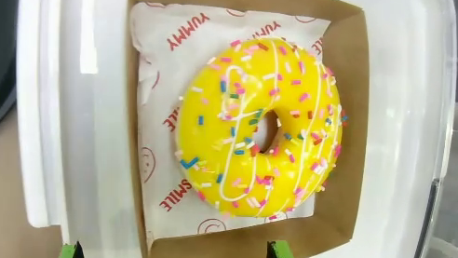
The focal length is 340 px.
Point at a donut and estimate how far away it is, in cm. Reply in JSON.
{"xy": [259, 76], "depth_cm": 14.4}
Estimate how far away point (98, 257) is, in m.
0.176
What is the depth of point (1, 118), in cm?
14.6
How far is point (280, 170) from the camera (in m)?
0.162
